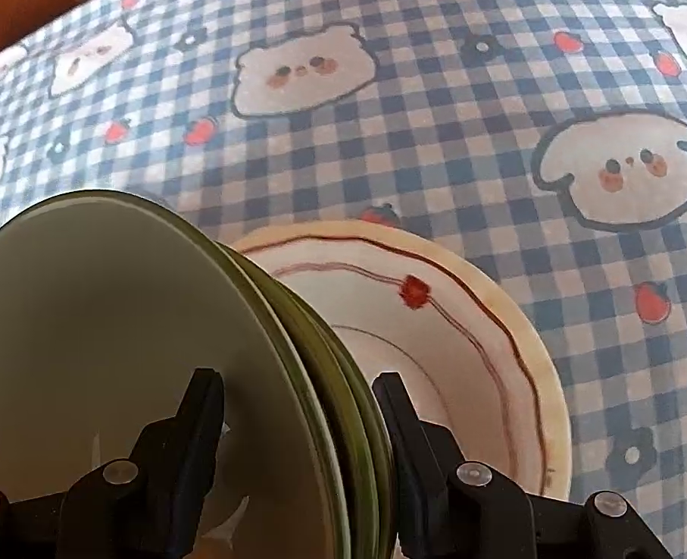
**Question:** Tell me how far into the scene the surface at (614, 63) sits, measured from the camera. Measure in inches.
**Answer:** 10.2 in.

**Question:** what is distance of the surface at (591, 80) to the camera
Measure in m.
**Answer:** 0.258 m.

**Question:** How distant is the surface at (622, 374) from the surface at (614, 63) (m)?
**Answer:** 0.208 m.

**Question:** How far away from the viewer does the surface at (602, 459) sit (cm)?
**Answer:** 19.0 cm.

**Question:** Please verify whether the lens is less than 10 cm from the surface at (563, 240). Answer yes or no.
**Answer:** No.

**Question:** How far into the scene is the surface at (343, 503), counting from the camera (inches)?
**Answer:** 2.9 in.

